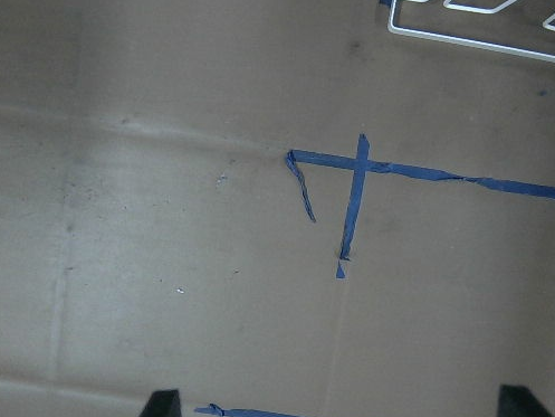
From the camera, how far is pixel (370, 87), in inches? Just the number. 17.5
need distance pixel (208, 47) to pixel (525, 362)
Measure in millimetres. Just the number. 398
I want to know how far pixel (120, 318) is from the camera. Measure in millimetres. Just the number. 476
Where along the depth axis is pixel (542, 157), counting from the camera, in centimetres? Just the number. 44.3
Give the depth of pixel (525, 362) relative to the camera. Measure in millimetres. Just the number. 463
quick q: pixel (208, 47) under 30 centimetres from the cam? no
